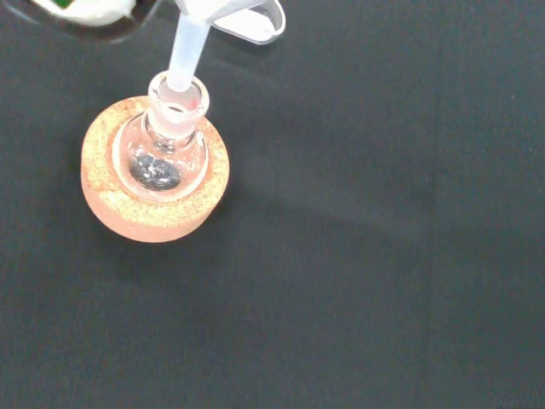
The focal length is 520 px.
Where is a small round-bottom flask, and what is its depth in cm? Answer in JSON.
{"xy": [156, 161], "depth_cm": 26.8}
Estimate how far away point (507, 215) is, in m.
0.40
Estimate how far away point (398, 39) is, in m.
0.42
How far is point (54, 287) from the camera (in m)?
0.27
